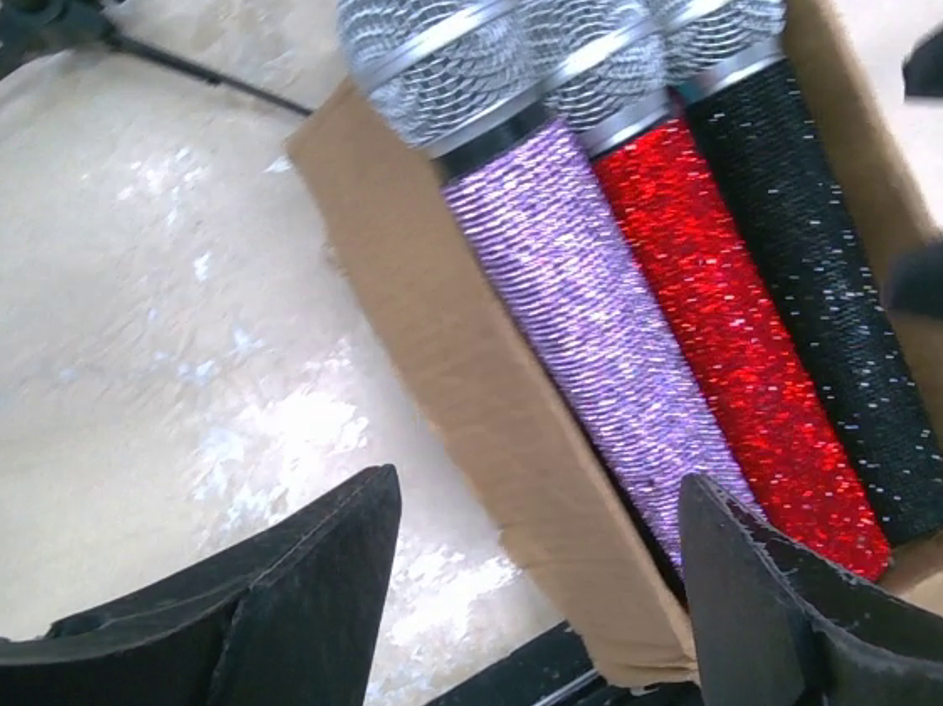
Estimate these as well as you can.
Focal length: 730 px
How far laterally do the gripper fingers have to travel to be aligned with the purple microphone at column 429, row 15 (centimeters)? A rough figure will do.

3 cm to the left.

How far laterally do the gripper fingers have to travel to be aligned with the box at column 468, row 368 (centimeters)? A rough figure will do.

3 cm to the left.

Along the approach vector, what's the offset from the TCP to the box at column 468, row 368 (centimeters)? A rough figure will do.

8 cm.

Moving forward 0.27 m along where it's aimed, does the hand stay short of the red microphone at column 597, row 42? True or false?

False.

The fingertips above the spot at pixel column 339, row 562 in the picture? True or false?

True.

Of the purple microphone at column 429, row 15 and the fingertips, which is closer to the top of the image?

The purple microphone at column 429, row 15.

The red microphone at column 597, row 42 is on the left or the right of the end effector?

Right.

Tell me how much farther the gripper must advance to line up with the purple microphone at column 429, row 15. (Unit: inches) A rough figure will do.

4 in.

